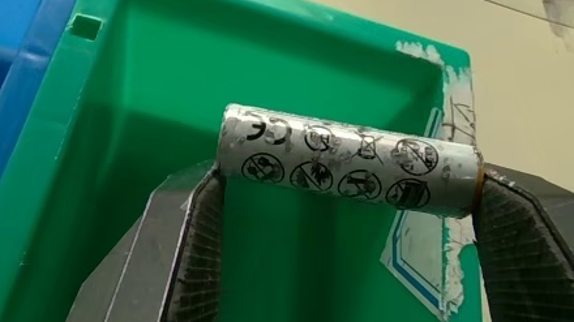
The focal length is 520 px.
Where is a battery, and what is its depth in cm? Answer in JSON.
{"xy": [348, 164], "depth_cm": 9.5}
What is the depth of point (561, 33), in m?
0.338
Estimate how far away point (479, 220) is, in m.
0.094
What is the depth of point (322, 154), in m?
0.095
